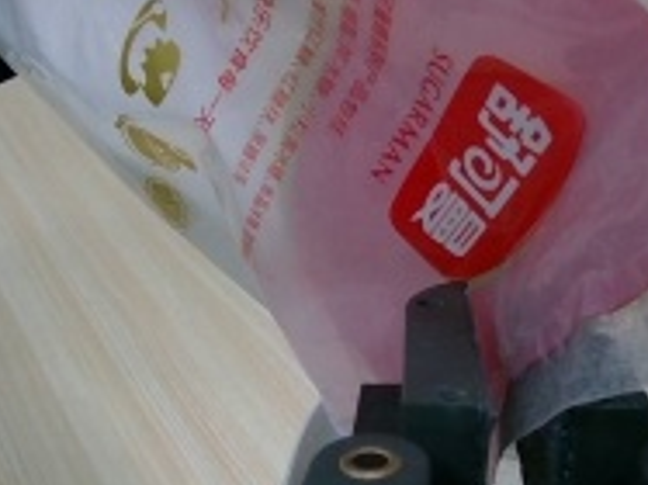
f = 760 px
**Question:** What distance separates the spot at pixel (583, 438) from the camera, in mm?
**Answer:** 73 millimetres

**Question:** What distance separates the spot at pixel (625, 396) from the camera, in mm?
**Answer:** 77 millimetres

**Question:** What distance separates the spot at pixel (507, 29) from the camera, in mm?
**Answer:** 86 millimetres

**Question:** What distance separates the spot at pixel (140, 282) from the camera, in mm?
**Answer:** 388 millimetres

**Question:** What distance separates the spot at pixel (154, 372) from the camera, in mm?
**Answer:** 342 millimetres

